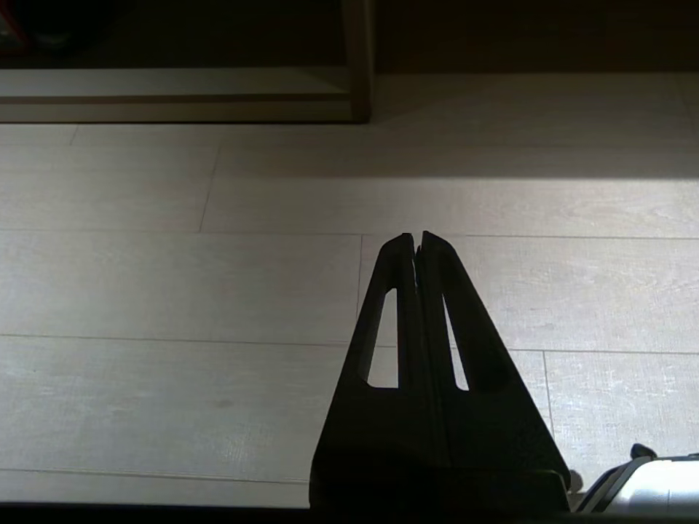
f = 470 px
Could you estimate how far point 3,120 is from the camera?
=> 97.6 centimeters
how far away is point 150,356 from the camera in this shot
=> 74.2 centimeters
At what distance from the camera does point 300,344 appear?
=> 72.8 centimeters
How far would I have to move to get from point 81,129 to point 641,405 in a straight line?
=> 110.2 centimeters
